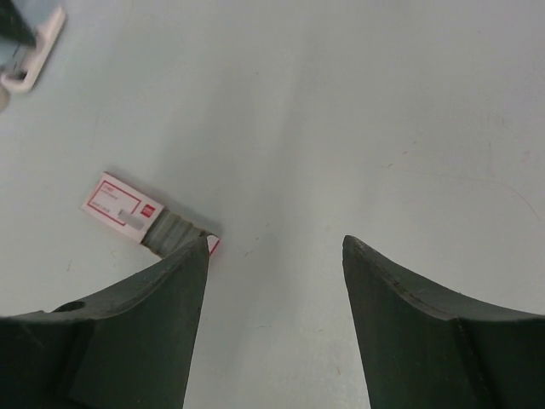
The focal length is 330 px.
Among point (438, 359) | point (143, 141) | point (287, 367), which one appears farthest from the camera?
point (143, 141)

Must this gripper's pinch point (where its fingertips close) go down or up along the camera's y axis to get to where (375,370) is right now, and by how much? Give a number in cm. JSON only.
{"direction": "down", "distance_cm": 3.4}

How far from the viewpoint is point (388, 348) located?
0.292 feet

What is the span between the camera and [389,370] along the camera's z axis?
0.089 m

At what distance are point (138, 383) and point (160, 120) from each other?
29.0cm

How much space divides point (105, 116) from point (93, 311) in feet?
1.019

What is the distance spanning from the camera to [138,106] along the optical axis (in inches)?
13.01

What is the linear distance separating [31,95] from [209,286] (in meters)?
0.272

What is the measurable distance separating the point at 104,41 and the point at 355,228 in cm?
32.8

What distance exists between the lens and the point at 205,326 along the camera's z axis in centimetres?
27.2

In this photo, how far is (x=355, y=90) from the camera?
33.2cm

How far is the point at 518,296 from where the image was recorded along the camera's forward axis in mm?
277

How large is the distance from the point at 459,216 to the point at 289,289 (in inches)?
6.49

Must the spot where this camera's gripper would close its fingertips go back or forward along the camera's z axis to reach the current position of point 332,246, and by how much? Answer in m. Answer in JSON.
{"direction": "forward", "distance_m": 0.140}

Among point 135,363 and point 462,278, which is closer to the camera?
point 135,363

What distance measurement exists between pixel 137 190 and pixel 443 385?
29.4 centimetres

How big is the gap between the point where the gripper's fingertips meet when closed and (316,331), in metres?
0.152

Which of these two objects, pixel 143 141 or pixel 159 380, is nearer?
pixel 159 380

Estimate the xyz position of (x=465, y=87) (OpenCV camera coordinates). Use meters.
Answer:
(0.190, -0.120, 0.331)

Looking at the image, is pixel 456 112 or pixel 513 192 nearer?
pixel 513 192

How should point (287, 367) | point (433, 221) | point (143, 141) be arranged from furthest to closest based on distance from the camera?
point (143, 141)
point (433, 221)
point (287, 367)

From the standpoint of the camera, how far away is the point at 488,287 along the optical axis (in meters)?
0.279

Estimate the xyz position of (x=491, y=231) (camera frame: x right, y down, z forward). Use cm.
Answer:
(19.0, 2.2, 29.2)

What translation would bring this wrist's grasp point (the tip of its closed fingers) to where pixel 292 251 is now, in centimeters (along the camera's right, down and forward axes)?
(1.5, 2.2, 13.9)

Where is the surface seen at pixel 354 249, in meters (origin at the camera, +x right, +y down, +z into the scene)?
(0.030, 0.016, 0.126)

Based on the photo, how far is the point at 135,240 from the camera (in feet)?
0.953

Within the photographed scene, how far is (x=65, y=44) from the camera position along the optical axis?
0.354m
